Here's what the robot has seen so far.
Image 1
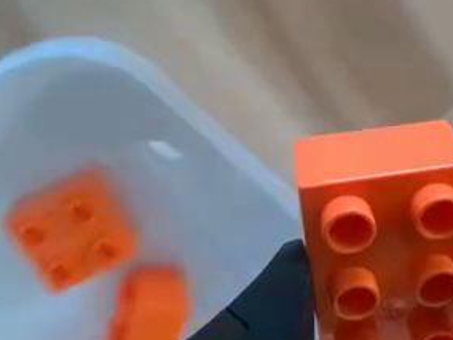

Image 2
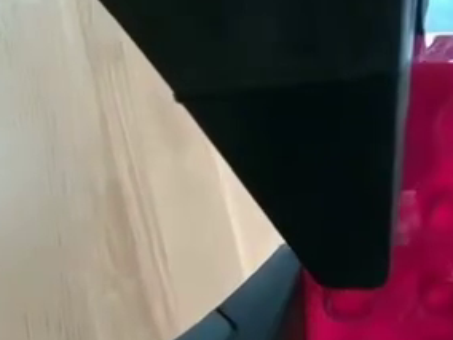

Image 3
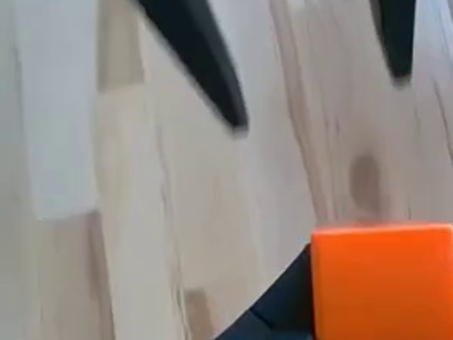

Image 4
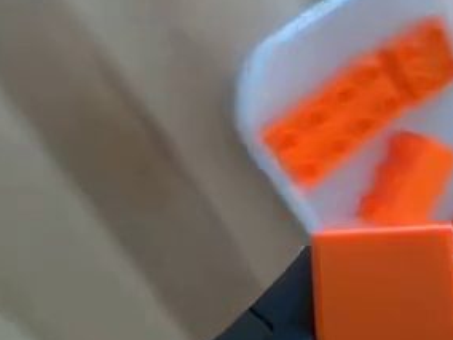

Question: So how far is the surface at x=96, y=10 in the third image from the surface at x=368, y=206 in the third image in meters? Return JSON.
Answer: {"answer_m": 0.208}

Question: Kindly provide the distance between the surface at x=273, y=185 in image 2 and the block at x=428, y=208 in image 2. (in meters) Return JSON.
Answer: {"answer_m": 0.027}

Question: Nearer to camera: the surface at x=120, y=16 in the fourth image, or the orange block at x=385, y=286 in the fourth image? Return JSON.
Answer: {"answer": "orange block at x=385, y=286 in the fourth image"}

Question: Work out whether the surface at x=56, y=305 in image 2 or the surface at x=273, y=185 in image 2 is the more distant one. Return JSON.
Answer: {"answer": "surface at x=56, y=305 in image 2"}

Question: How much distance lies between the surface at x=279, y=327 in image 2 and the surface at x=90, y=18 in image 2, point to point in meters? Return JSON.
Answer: {"answer_m": 0.297}

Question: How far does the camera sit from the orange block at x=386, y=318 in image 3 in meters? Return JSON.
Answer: {"answer_m": 0.068}

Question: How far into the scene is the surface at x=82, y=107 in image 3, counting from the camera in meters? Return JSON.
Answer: {"answer_m": 0.336}

